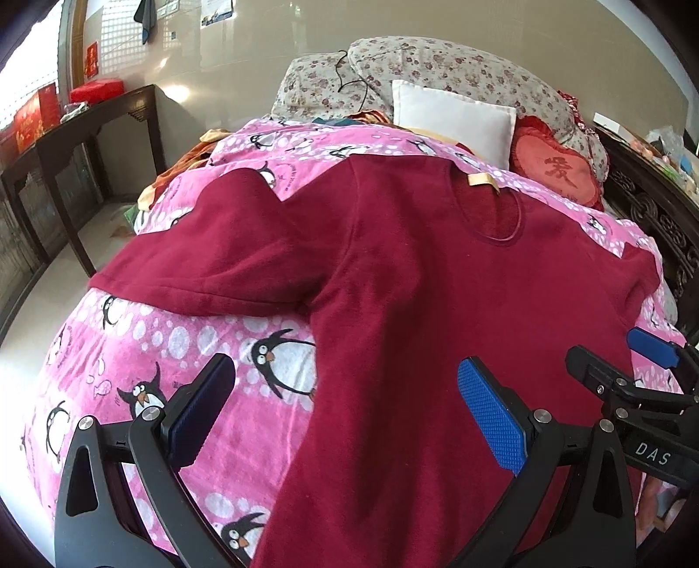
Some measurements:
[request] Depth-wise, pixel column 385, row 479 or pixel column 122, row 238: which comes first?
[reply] pixel column 385, row 479
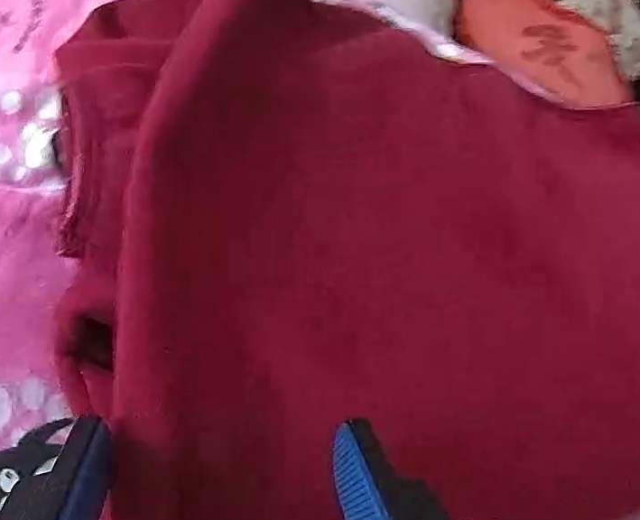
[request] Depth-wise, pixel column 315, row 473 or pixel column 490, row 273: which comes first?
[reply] pixel column 315, row 473
